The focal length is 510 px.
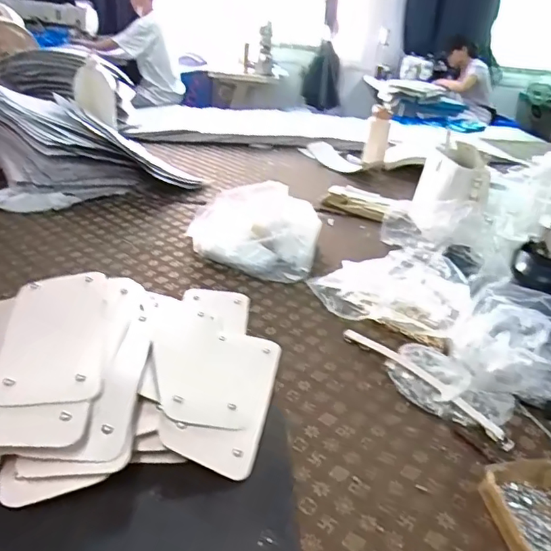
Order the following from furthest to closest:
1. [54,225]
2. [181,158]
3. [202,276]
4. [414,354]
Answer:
[181,158], [54,225], [202,276], [414,354]

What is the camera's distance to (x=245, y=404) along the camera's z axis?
0.707 meters

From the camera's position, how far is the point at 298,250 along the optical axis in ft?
3.596

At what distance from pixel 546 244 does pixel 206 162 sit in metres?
1.193

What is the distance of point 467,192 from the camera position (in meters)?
1.205

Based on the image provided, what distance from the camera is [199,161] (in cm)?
174.0

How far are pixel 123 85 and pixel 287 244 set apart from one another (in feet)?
4.348

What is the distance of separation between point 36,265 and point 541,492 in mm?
954

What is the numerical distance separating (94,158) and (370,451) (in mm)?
997

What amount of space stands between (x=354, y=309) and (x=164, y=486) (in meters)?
0.471

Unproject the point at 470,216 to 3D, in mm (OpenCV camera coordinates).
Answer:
(441, -133, 1161)

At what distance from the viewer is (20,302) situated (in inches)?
27.81

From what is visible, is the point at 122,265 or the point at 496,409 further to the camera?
the point at 122,265

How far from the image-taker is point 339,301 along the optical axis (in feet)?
3.163

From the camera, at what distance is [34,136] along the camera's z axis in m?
1.322

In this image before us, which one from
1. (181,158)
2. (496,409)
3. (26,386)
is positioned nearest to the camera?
(26,386)

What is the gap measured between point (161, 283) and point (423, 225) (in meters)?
0.661

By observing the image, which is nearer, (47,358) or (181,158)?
(47,358)

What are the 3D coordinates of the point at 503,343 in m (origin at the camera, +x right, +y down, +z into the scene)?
(0.345, 0.103, 0.775)

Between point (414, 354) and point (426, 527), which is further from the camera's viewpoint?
point (414, 354)

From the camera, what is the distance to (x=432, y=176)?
50.61 inches

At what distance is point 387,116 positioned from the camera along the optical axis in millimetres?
1801

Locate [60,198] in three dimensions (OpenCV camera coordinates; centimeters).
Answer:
(-52.6, -18.8, 125.7)
